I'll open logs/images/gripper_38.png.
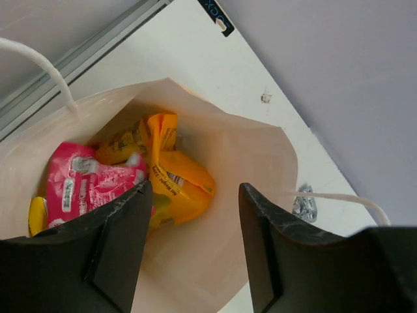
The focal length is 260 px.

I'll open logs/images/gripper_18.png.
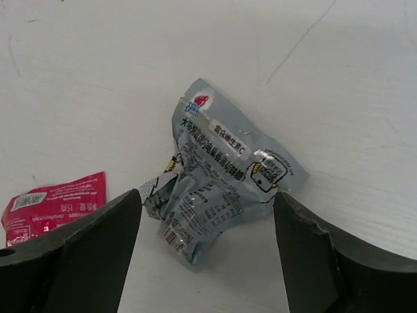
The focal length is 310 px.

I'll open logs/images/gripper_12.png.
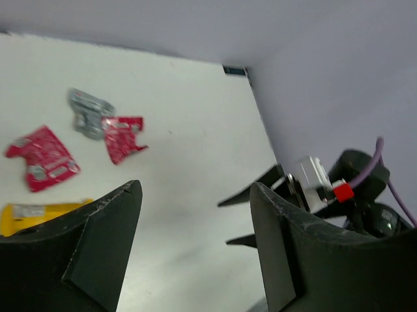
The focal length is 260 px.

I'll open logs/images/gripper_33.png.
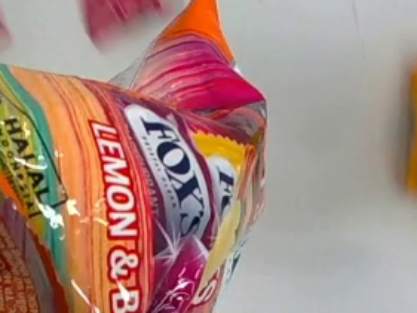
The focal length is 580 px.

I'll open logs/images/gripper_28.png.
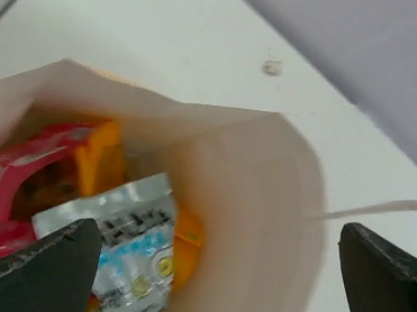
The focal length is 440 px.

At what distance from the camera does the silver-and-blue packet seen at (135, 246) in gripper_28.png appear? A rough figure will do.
It's about 270 mm away.

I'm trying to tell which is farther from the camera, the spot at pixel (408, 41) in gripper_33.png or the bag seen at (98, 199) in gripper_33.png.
My answer is the spot at pixel (408, 41) in gripper_33.png.

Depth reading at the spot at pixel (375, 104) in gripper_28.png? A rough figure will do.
645 mm or so.

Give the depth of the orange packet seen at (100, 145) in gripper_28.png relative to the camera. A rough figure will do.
That's 296 mm.

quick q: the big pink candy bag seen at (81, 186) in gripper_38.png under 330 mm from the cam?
yes

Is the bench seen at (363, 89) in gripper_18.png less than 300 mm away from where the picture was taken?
yes

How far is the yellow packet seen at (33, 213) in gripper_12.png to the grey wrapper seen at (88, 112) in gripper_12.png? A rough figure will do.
approx 213 mm

